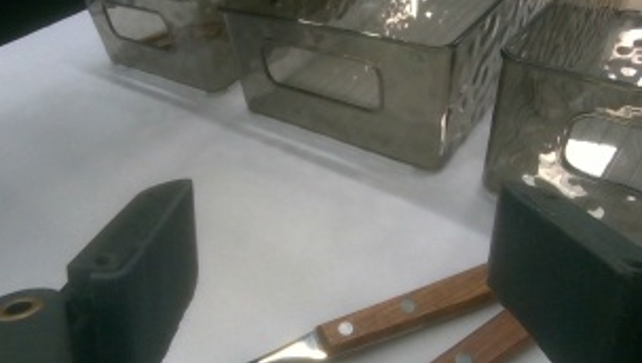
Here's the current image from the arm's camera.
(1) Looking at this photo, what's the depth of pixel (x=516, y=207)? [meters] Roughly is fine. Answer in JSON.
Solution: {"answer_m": 0.09}
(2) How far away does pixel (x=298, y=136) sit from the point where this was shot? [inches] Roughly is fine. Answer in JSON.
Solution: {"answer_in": 12}
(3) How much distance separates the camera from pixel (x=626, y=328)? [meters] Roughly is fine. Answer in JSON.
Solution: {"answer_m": 0.07}
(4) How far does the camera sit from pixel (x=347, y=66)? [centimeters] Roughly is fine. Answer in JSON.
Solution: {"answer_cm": 34}
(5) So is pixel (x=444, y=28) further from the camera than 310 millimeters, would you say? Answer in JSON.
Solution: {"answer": true}
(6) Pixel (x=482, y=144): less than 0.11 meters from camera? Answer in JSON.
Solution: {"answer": false}
